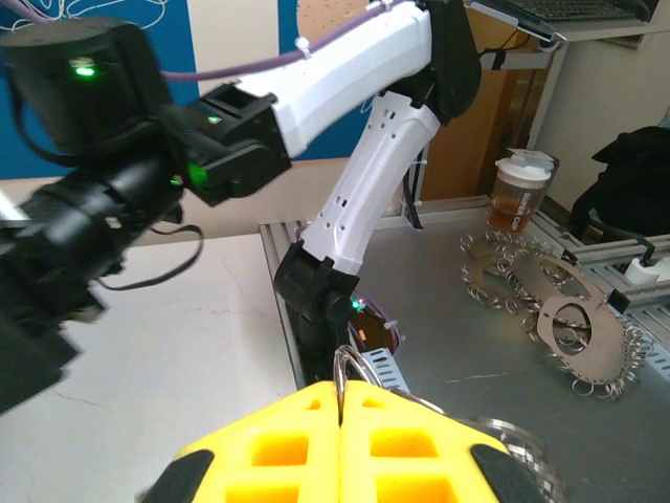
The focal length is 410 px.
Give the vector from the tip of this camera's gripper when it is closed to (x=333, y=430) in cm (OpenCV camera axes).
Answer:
(-0.2, -0.4, -2.3)

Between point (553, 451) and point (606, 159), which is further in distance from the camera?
point (606, 159)

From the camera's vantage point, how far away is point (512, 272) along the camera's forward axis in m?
0.67

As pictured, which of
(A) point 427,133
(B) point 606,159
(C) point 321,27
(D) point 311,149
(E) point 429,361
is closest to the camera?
(A) point 427,133

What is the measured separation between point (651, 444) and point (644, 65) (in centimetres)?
211.9

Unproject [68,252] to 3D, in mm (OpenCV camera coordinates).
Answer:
(-138, 1, 211)

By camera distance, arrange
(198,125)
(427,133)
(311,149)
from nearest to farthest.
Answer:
1. (198,125)
2. (427,133)
3. (311,149)

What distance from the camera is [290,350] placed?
1.759 feet

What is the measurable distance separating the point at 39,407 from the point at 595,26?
33.13 inches

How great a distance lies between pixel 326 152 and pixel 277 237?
0.17 meters

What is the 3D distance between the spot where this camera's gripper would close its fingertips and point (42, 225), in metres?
0.20

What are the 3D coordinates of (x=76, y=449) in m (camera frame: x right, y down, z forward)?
(-0.267, 0.204, 0.420)

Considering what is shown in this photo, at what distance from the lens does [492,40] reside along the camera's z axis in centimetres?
69.8

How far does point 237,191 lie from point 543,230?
2.361 ft

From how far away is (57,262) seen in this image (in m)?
0.19

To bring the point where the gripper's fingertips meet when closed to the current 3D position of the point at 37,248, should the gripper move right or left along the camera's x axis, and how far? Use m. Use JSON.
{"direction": "left", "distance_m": 0.136}

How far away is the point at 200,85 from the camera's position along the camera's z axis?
0.61 metres

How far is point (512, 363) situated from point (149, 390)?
1.492ft

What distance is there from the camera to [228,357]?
524 mm

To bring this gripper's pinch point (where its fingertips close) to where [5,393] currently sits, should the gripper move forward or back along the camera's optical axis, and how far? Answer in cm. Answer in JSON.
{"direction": "forward", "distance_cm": 7.5}

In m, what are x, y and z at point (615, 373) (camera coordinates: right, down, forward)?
(0.350, 0.153, 0.510)

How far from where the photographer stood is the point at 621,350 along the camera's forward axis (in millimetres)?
542

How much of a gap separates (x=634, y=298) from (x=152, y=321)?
2.331 feet

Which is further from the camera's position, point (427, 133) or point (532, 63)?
point (532, 63)

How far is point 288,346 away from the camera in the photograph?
54.5 cm

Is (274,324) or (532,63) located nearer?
(274,324)

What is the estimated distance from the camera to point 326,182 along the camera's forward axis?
2.521ft
